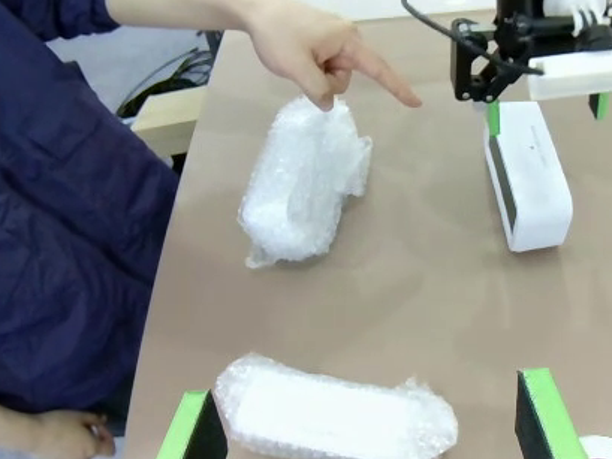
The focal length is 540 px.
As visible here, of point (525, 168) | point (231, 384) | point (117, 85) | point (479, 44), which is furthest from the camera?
point (117, 85)

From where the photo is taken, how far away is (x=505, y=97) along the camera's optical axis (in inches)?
22.26

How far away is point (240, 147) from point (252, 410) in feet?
1.107

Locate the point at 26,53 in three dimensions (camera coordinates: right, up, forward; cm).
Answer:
(-30.8, 19.1, 51.9)

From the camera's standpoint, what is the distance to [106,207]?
0.632m

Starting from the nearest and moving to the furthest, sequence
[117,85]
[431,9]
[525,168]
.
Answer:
[525,168] → [431,9] → [117,85]

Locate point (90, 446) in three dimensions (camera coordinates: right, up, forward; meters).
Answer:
(-0.289, -0.280, 0.639)

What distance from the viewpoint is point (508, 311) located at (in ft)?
1.448

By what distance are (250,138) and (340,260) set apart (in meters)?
0.204

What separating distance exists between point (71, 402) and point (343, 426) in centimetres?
43.6

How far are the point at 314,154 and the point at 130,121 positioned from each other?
5.144 feet

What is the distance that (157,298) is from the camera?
541 millimetres

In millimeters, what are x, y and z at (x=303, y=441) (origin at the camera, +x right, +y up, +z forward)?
(-4, -145, 353)

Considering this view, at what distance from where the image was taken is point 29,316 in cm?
52.2

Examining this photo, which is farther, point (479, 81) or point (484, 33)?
point (479, 81)

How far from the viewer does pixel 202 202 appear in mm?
592

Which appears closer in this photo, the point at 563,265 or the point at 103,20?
the point at 563,265

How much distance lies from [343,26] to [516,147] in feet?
0.599

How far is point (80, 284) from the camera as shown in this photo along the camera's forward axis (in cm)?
57.1

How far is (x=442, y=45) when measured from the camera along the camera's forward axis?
635 mm

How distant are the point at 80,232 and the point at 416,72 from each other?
44.0 centimetres

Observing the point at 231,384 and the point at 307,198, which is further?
the point at 307,198

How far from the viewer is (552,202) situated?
410mm
